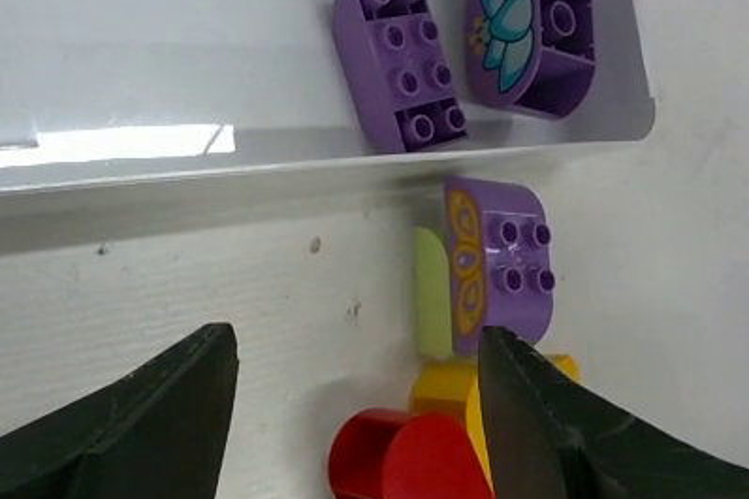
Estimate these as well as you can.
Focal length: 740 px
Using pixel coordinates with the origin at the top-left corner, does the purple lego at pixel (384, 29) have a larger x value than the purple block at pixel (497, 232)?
No
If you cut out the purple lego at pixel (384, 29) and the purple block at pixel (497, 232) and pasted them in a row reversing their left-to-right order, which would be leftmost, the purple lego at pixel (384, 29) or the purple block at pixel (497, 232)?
The purple block
